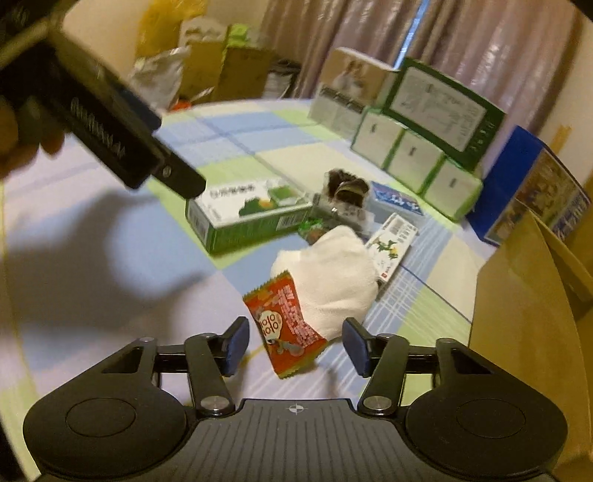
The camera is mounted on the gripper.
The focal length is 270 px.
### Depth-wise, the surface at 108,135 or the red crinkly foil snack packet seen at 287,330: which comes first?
The surface at 108,135

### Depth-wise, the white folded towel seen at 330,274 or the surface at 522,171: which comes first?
The white folded towel seen at 330,274

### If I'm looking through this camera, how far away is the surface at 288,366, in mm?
173 mm

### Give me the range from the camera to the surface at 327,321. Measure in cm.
19.5 cm

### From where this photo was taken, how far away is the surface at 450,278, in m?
0.325 m

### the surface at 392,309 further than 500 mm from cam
No

